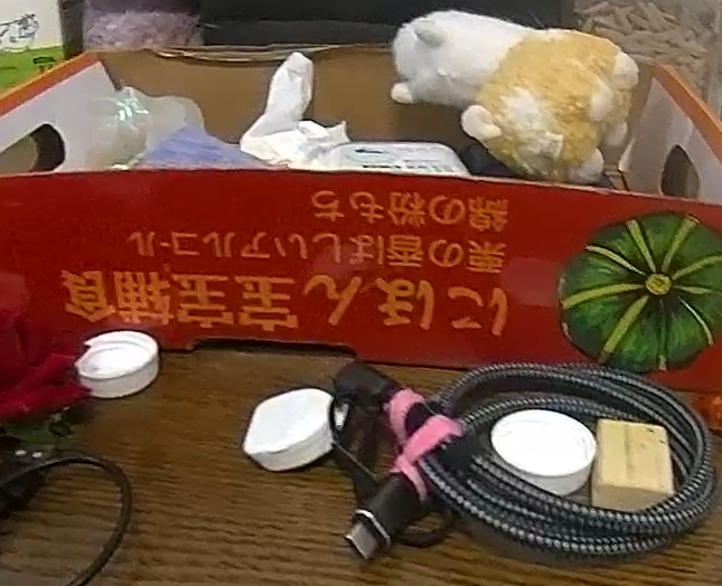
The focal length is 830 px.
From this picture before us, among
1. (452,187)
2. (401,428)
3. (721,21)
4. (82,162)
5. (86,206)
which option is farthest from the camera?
(721,21)

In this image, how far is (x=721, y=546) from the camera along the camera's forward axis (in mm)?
207

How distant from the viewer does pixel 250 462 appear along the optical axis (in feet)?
0.790

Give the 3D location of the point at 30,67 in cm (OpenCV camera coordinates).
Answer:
(-28.7, -21.0, 68.1)

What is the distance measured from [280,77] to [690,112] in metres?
0.213

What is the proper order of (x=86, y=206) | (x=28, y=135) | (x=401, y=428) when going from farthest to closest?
1. (x=28, y=135)
2. (x=86, y=206)
3. (x=401, y=428)

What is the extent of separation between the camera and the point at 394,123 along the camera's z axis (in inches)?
18.80

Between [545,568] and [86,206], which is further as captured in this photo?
[86,206]

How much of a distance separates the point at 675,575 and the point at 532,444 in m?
0.055

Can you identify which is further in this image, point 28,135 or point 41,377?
point 28,135

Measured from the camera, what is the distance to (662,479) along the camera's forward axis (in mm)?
214

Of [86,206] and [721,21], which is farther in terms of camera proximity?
[721,21]

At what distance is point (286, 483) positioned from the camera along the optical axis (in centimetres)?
23.2

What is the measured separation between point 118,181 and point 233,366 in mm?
76

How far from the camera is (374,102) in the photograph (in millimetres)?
474

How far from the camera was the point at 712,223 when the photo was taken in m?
0.242

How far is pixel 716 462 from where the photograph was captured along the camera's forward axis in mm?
219

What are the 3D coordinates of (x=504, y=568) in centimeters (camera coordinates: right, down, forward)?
(3.7, 7.0, 20.2)

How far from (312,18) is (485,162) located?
276mm

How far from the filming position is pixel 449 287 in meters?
0.268

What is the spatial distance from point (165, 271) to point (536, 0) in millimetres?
372

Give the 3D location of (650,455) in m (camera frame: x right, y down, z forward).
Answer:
(0.082, 0.044, 0.223)

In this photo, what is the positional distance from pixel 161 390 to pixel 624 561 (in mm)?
160
